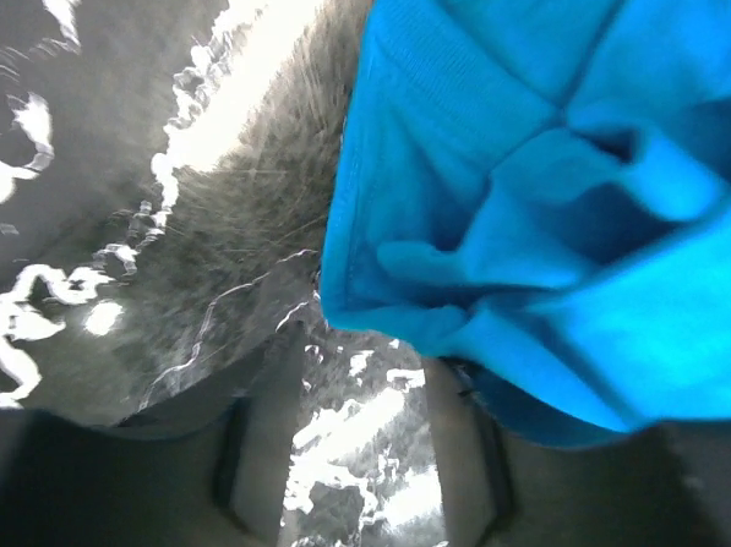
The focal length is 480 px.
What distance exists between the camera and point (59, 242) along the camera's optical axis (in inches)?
6.33

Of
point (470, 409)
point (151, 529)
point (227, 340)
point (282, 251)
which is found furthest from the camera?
point (227, 340)

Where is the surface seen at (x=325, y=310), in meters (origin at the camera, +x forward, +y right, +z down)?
(0.152, -0.013, 0.012)

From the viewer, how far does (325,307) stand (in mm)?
152

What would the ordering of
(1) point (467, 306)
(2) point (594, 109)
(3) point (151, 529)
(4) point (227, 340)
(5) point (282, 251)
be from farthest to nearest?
(4) point (227, 340), (5) point (282, 251), (1) point (467, 306), (2) point (594, 109), (3) point (151, 529)

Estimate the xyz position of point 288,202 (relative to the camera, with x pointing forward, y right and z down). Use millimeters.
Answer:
(144, -23, -21)

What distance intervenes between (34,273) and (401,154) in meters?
0.138

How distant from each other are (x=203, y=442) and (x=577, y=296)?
93 millimetres

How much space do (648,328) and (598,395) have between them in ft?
0.084

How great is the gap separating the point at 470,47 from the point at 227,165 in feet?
0.243

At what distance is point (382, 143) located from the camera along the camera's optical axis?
0.123m

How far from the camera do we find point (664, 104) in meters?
0.105

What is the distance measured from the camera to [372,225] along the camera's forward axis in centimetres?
13.4

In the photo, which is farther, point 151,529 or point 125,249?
point 125,249

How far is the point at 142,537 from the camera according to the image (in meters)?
0.054

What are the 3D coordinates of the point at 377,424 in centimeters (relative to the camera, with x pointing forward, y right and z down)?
(19.7, 0.5, 6.2)

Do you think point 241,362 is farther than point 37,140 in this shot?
No

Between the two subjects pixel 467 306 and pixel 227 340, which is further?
pixel 227 340

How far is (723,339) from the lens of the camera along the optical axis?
0.123 meters

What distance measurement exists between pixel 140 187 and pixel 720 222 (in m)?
0.153

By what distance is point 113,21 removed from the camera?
4.73 inches

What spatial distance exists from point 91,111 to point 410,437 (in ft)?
0.534

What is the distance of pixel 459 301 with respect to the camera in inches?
5.20
